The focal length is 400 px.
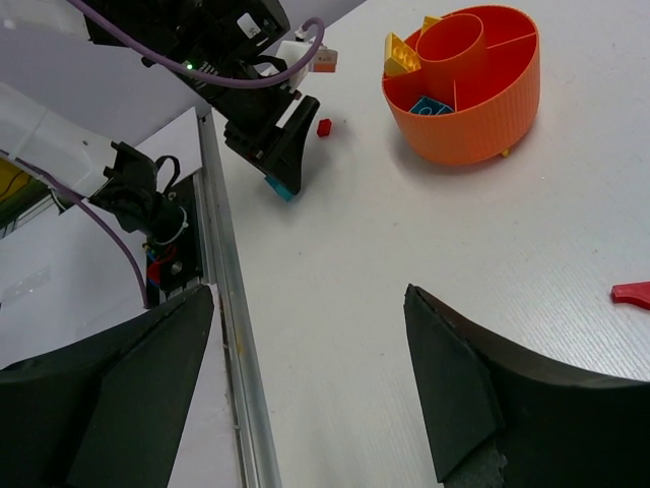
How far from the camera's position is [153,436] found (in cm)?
9.9

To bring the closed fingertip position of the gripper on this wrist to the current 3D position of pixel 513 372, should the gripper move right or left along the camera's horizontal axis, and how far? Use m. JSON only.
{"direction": "right", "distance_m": 0.040}

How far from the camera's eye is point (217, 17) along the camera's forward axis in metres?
0.35

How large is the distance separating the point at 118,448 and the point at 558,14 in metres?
0.61

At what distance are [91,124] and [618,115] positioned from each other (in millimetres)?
840

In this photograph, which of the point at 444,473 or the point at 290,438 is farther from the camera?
the point at 290,438

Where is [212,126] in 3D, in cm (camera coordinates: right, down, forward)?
(-20.9, -22.9, 73.6)

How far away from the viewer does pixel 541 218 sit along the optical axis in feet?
1.22

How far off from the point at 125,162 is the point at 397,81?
0.35m

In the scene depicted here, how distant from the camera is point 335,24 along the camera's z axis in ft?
2.28

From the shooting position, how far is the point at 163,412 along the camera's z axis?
104 millimetres

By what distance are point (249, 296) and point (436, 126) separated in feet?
0.95

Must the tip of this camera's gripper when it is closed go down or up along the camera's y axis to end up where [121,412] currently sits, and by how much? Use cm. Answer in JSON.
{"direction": "down", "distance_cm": 1.8}

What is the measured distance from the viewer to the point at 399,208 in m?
0.45

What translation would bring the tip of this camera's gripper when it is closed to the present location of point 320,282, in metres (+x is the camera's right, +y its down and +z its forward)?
(0.001, 0.020, 0.304)

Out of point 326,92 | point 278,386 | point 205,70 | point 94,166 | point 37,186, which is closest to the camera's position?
point 205,70

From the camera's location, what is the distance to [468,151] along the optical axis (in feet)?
1.30

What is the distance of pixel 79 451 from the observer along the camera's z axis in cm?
7.0

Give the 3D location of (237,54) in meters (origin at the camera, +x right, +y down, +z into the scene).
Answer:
(-0.083, -0.184, 0.372)

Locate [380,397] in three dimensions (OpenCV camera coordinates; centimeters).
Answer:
(5.0, 13.4, 36.3)

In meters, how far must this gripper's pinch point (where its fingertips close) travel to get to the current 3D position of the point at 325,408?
0.27

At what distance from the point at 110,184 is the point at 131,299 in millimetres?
194

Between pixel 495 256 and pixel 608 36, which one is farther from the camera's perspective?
pixel 608 36

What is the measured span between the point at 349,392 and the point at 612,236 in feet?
0.89

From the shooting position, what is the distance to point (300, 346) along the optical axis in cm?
42.7

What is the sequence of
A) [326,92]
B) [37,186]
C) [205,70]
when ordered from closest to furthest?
[205,70] < [326,92] < [37,186]

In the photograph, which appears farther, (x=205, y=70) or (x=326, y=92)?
(x=326, y=92)
